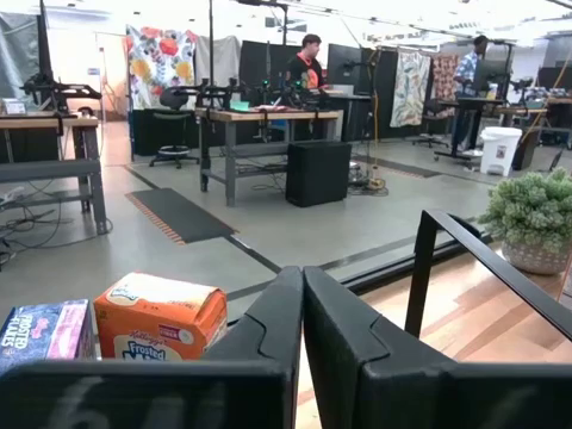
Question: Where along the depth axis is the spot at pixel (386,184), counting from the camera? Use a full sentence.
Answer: The camera sees the spot at pixel (386,184) at a depth of 479 cm.

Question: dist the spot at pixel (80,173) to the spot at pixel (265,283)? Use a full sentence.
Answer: The spot at pixel (265,283) lies at a distance from the spot at pixel (80,173) of about 152 cm.

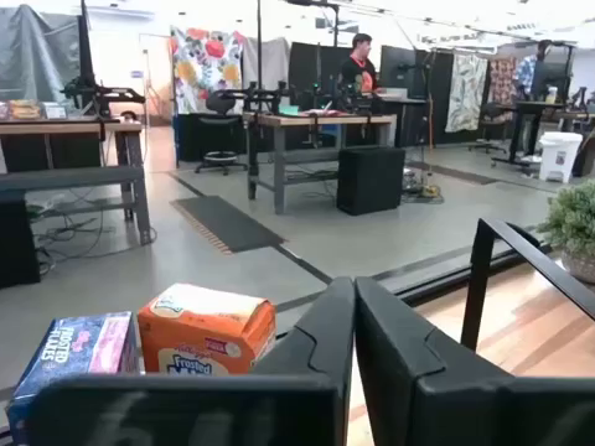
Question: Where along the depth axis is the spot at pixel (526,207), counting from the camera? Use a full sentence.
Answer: The camera sees the spot at pixel (526,207) at a depth of 408 cm.

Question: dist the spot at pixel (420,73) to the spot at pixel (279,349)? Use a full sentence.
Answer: The spot at pixel (279,349) lies at a distance from the spot at pixel (420,73) of about 489 cm.

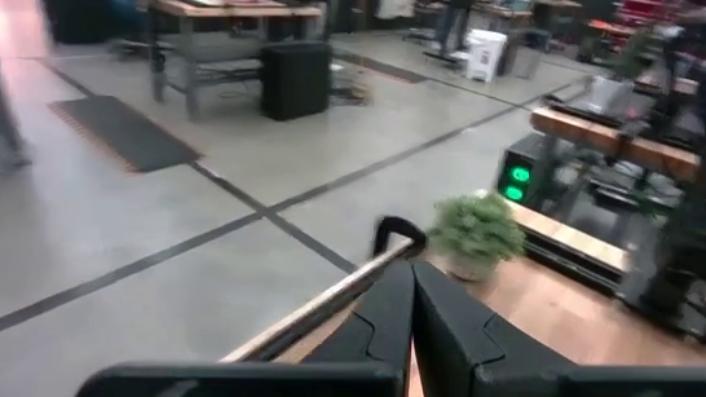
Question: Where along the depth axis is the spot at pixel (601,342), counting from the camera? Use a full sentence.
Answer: The camera sees the spot at pixel (601,342) at a depth of 60 cm.

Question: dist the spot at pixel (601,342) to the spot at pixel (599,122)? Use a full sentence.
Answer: The spot at pixel (599,122) lies at a distance from the spot at pixel (601,342) of about 138 cm.

